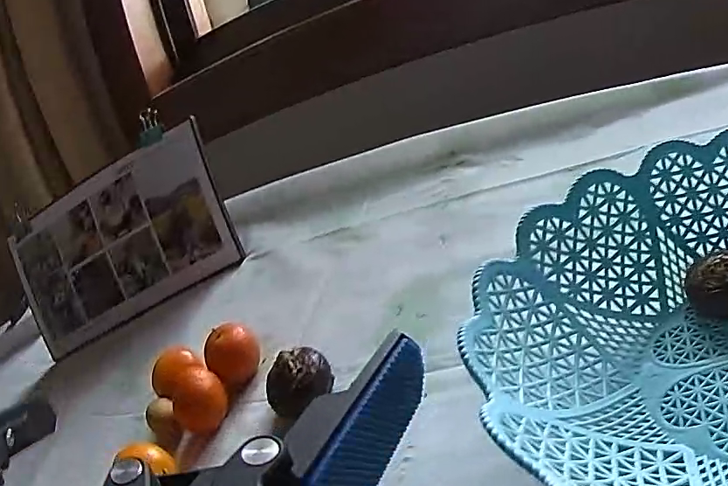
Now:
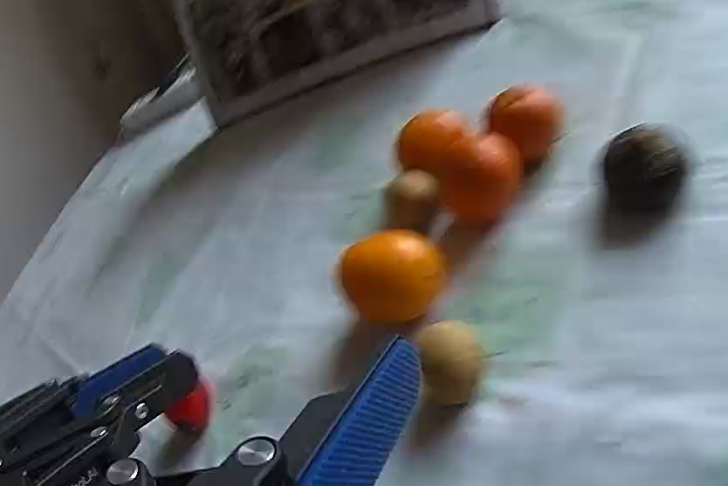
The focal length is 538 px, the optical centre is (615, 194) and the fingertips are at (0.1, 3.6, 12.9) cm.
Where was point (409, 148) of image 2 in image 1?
[158, 378]
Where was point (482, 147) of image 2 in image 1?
[201, 374]
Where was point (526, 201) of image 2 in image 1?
[236, 414]
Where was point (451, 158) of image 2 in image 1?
[180, 385]
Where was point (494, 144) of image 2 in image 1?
[209, 372]
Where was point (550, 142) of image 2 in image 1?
[249, 366]
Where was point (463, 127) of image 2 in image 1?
[192, 359]
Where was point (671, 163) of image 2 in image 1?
[304, 377]
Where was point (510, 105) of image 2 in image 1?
[216, 340]
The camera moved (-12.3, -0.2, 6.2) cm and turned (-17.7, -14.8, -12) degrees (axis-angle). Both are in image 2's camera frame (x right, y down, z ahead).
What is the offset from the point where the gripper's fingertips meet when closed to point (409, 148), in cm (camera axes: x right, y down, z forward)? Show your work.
Same point in image 1: (158, 378)
Lens distortion: too large to triangulate
Depth ~ 25.4 cm
Right of the camera ~ -10.2 cm
Down from the camera ~ -2.3 cm
From the fingertips = (right, down, depth) - fingertips = (-10.2, -2.3, 25.4) - (0.1, 3.6, 12.9) = (-10.3, -5.9, 12.5) cm
Between the fingers? no
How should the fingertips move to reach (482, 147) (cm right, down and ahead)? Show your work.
Same point in image 1: (201, 374)
Lens distortion: too large to triangulate
Depth ~ 22.8 cm
Right of the camera ~ -5.8 cm
Down from the camera ~ -2.0 cm
From the fingertips = (right, down, depth) - fingertips = (-5.8, -2.0, 22.8) - (0.1, 3.6, 12.9) = (-5.9, -5.6, 9.9) cm
Between the fingers? no
